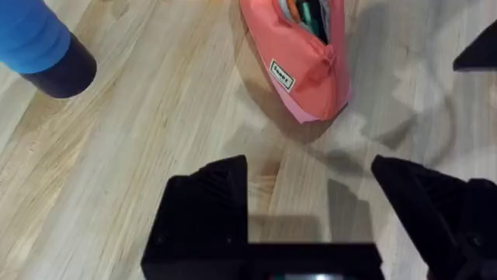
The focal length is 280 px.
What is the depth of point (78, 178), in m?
0.321
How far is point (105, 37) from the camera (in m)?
0.382
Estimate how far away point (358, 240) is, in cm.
29.5
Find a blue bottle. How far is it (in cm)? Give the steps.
Location: (39, 43)
Opposite edges: (14, 71), (64, 25)
Size in the image = sqrt((64 - 14)**2 + (71 - 25)**2) = 68 px
Actual size ~ 7.0 cm
Distance = focal length * actual size / size in the image = 280 * 7.0 / 68 = 28.8 cm
